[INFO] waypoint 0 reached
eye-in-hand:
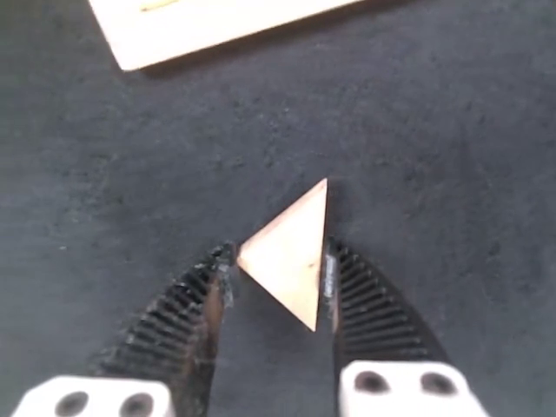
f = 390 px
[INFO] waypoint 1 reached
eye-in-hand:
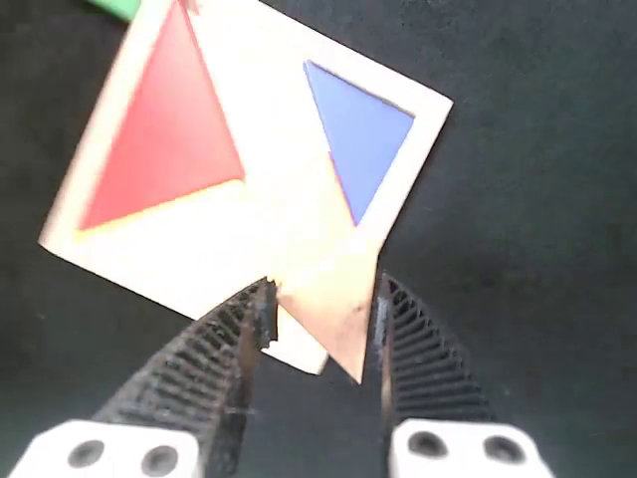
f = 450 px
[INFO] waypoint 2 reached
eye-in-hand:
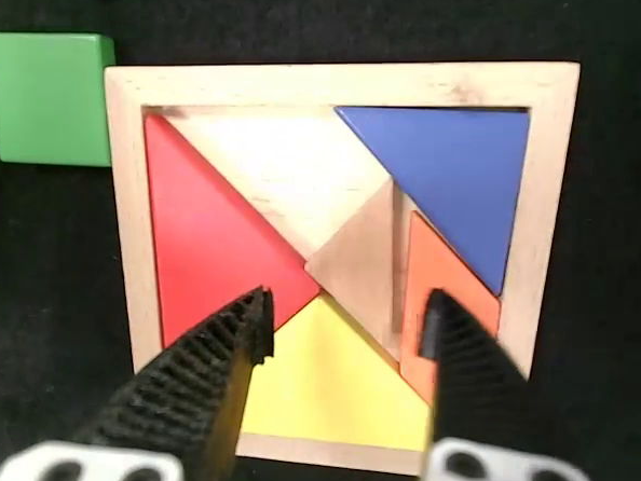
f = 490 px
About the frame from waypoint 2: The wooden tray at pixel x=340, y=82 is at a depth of 127 mm.
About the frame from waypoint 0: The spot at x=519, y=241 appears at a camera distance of 125 mm.
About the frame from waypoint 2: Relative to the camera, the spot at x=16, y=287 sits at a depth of 163 mm.
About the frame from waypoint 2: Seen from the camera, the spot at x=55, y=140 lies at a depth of 137 mm.
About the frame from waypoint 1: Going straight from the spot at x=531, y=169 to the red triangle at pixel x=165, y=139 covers 145 mm.
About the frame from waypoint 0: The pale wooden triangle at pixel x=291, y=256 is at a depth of 116 mm.
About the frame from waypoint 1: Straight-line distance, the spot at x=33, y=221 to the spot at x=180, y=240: 61 mm.
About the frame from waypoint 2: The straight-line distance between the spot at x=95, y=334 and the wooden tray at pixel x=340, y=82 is 115 mm.
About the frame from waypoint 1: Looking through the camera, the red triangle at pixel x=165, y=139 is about 174 mm away.
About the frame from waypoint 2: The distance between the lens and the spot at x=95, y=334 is 164 mm.
